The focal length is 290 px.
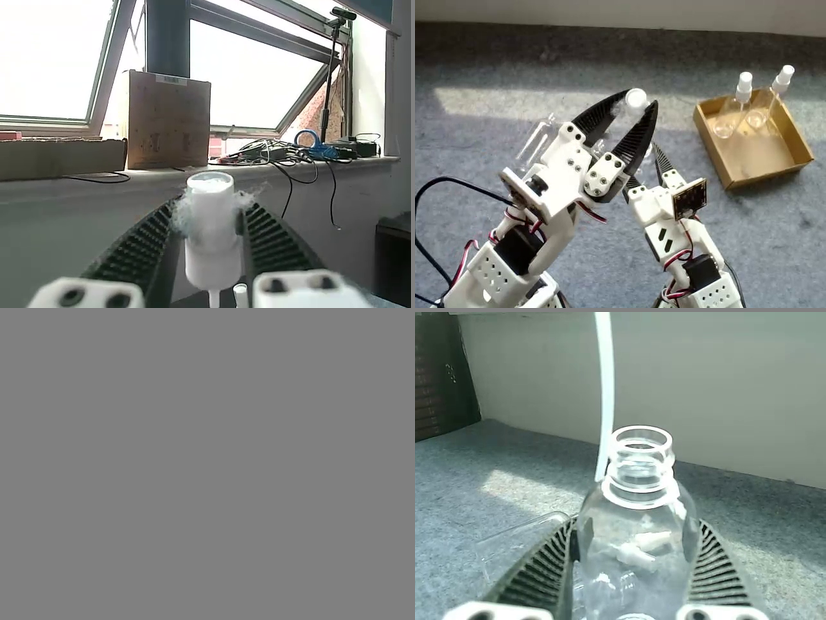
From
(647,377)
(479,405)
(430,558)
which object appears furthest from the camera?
(479,405)

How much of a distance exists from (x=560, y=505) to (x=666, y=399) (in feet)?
0.788

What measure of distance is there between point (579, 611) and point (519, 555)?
12.0 cm

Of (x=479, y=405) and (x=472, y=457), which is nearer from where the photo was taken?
(x=472, y=457)

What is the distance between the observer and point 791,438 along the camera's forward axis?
412 mm

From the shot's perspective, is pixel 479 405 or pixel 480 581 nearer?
pixel 480 581

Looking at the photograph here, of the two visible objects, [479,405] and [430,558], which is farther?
[479,405]

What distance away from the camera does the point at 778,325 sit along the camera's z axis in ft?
1.205

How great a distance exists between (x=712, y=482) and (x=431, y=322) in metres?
0.631

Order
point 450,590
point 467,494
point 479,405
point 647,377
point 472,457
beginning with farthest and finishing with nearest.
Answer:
point 479,405 → point 472,457 → point 647,377 → point 467,494 → point 450,590

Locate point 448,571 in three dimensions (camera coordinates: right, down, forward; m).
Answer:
(-0.181, 0.106, 0.293)

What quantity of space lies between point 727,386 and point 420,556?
17.44 inches

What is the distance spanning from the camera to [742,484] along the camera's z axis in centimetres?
43.0

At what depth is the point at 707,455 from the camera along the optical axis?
19.04 inches

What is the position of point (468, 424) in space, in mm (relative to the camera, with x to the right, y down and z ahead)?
(-385, -101, 703)

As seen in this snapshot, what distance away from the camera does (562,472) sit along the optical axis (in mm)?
481

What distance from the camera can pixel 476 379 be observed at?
0.687 m

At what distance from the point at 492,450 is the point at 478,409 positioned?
0.207 meters

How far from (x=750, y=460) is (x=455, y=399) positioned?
0.637 metres

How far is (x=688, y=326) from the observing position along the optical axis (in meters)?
0.418

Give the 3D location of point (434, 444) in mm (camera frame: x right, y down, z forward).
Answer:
(-404, -46, 604)

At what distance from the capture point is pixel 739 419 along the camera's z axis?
1.428 feet

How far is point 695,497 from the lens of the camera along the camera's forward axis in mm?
405
